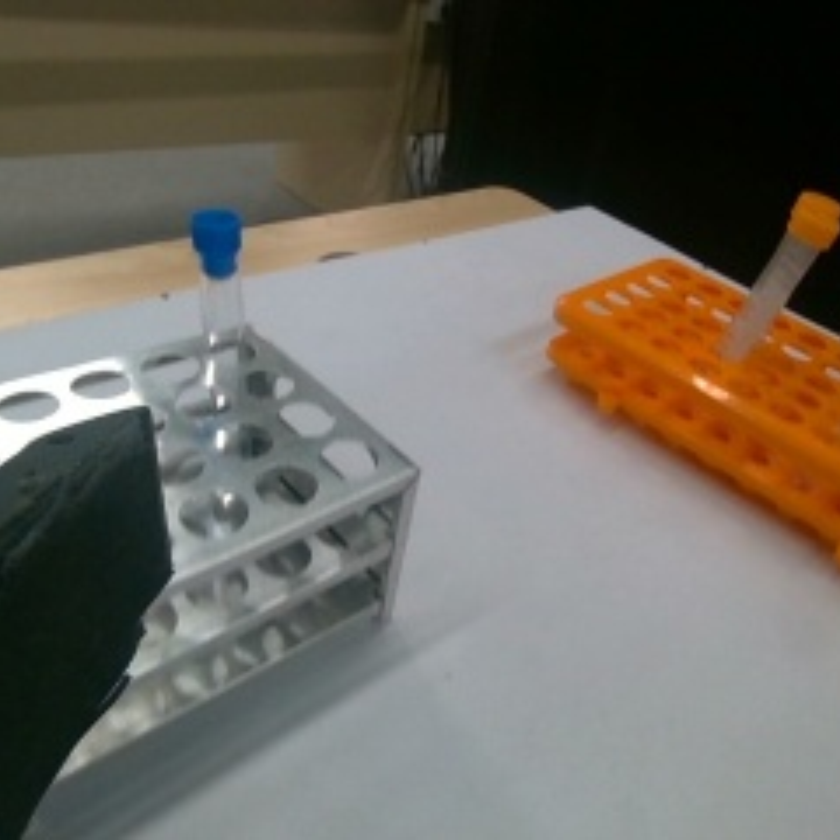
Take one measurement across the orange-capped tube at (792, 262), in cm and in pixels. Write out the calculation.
True size ≈ 8.4 cm
Opposite edges: (741, 358), (828, 198)
Size in pixels = √((828 − 741)² + (358 − 198)²) = 182 px
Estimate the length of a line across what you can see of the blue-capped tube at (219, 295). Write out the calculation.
True size ≈ 6.4 cm
Opposite edges: (216, 210), (224, 406)
Size in pixels = √((224 − 216)² + (406 − 210)²) = 196 px
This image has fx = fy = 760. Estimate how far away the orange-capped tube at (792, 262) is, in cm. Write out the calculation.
Distance from the camera = focal length × true size ÷ size in pixels = 760 × 8.4 ÷ 182 = 35.1 cm
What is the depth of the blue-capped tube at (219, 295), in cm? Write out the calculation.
Distance from the camera = focal length × true size ÷ size in pixels = 760 × 6.4 ÷ 196 = 24.8 cm
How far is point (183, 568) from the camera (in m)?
0.196
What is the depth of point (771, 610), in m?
0.324
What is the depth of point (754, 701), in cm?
28.4
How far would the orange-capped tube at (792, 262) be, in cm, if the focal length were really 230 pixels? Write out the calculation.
Distance from the camera = focal length × true size ÷ size in pixels = 230 × 8.4 ÷ 182 = 10.6 cm
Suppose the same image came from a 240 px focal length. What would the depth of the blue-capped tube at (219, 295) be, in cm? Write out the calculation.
Distance from the camera = focal length × true size ÷ size in pixels = 240 × 6.4 ÷ 196 = 7.8 cm
